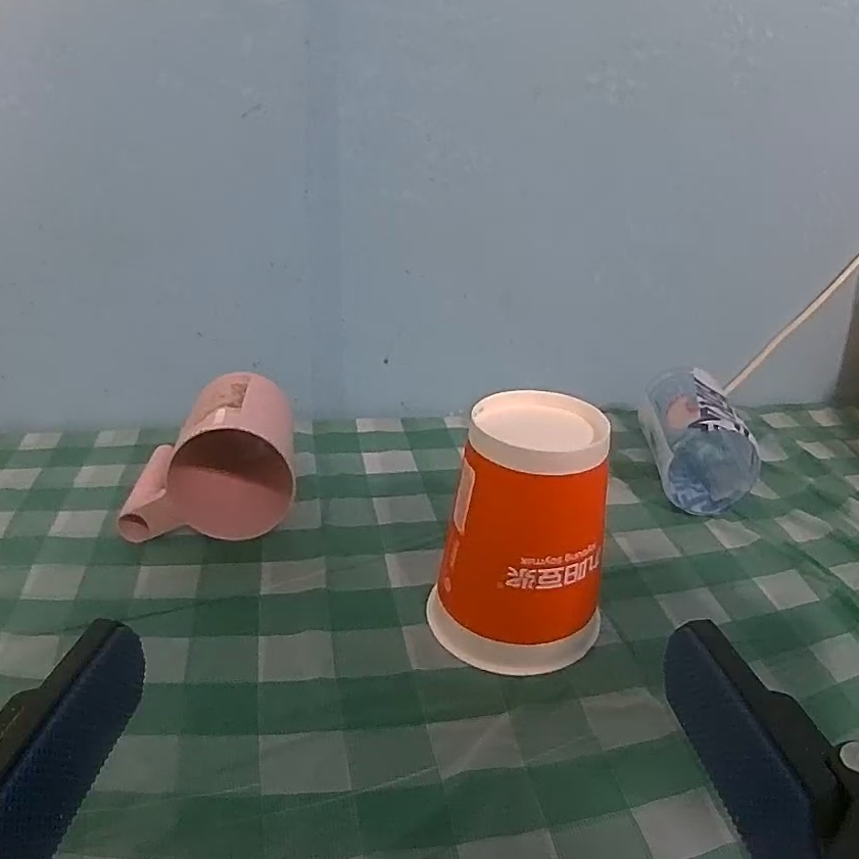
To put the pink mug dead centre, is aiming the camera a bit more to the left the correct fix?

yes

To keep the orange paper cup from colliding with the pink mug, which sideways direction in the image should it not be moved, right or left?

left

